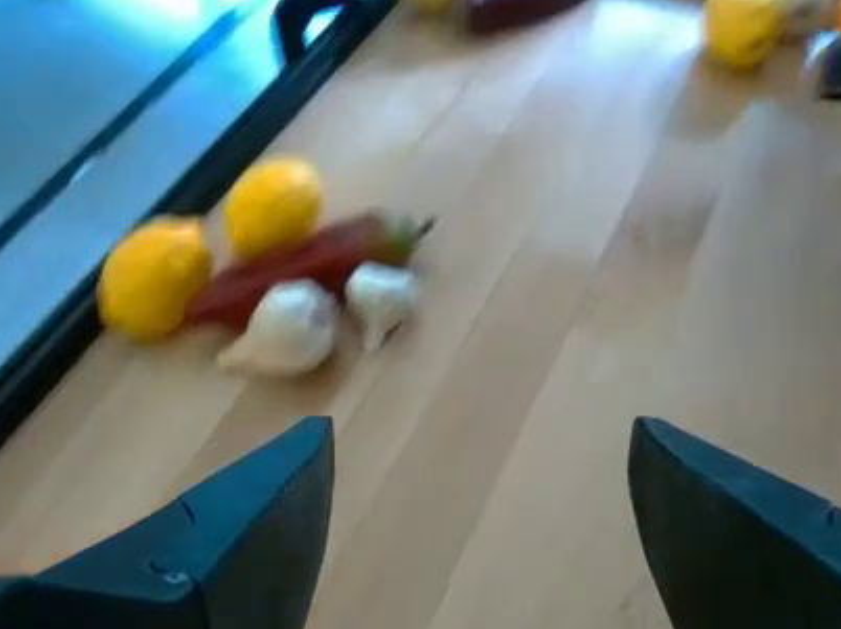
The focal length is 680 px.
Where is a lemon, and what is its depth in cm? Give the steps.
Pixel: (160, 262)
Endpoints: (118, 331), (189, 220)
Apparent size = sqrt((189 - 118)**2 + (331 - 220)**2) = 132 px
Real size ~ 7.1 cm
Distance = focal length * real size / apparent size = 680 * 7.1 / 132 = 36.6 cm
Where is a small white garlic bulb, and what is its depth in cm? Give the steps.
Pixel: (383, 285)
Endpoints: (350, 276), (401, 323)
Apparent size = sqrt((401 - 350)**2 + (323 - 276)**2) = 69 px
Real size ~ 3.6 cm
Distance = focal length * real size / apparent size = 680 * 3.6 / 69 = 35.5 cm
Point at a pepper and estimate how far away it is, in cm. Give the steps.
Pixel: (379, 237)
Endpoints: (191, 324), (433, 220)
Apparent size = sqrt((433 - 191)**2 + (324 - 220)**2) = 263 px
Real size ~ 15.3 cm
Distance = focal length * real size / apparent size = 680 * 15.3 / 263 = 39.6 cm
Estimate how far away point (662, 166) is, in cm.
41.9
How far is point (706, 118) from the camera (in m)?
0.440
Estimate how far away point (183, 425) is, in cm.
34.6
